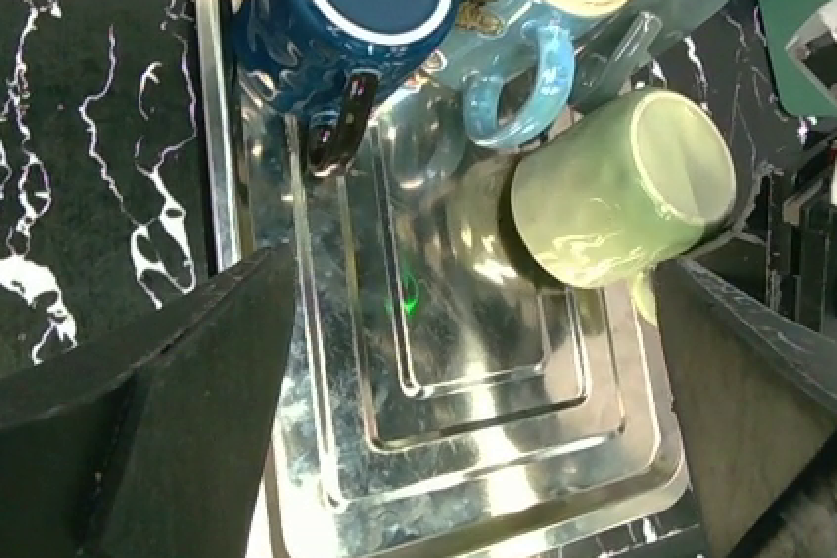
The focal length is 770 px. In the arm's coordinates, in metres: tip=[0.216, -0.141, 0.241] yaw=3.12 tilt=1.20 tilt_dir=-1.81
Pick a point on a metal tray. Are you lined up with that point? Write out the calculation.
Metal tray: pixel (475, 422)
Where the gripper would land, going straight down: (232, 336)
Gap right in the picture ~ 0.124 m
Gap up in the picture ~ -0.038 m
Picture right, in the arm's axes = (cos(yaw), sin(yaw)) = (cos(3.12), sin(3.12)) = (-1.000, 0.022)
Picture up, in the arm's axes = (-sin(yaw), cos(yaw)) = (-0.022, -1.000)
Move = gap right * picture right + gap up * picture up = 0.124 * (-1.000, 0.022) + (-0.038) * (-0.022, -1.000) = (-0.123, 0.041) m
Goal = tip + move = (0.216, -0.141) + (-0.123, 0.041) = (0.093, -0.100) m
Distance to move = sqrt((-0.123)**2 + 0.041**2) = 0.130 m
Lined up (within 0.02 m)? 0.130 >= 0.02, so no
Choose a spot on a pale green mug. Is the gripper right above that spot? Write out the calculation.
Pale green mug: pixel (630, 188)
Where the gripper would land, going straight down: (232, 336)
Gap right in the picture ~ 0.155 m
Gap up in the picture ~ 0.068 m
Picture right, in the arm's axes = (cos(yaw), sin(yaw)) = (cos(3.12), sin(3.12)) = (-1.000, 0.022)
Picture up, in the arm's axes = (-sin(yaw), cos(yaw)) = (-0.022, -1.000)
Move = gap right * picture right + gap up * picture up = 0.155 * (-1.000, 0.022) + 0.068 * (-0.022, -1.000) = (-0.156, -0.065) m
Goal = tip + move = (0.216, -0.141) + (-0.156, -0.065) = (0.060, -0.206) m
Distance to move = sqrt((-0.156)**2 + (-0.065)**2) = 0.169 m
Lined up (within 0.02 m)? 0.169 >= 0.02, so no
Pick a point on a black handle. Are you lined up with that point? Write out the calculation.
Black handle: pixel (335, 139)
Where the gripper would land, going straight down: (232, 336)
Gap right in the picture ~ 0.027 m
Gap up in the picture ~ 0.085 m
Picture right, in the arm's axes = (cos(yaw), sin(yaw)) = (cos(3.12), sin(3.12)) = (-1.000, 0.022)
Picture up, in the arm's axes = (-sin(yaw), cos(yaw)) = (-0.022, -1.000)
Move = gap right * picture right + gap up * picture up = 0.027 * (-1.000, 0.022) + 0.085 * (-0.022, -1.000) = (-0.029, -0.084) m
Goal = tip + move = (0.216, -0.141) + (-0.029, -0.084) = (0.187, -0.225) m
Distance to move = sqrt((-0.029)**2 + (-0.084)**2) = 0.089 m
Lined up (within 0.02 m)? 0.089 >= 0.02, so no
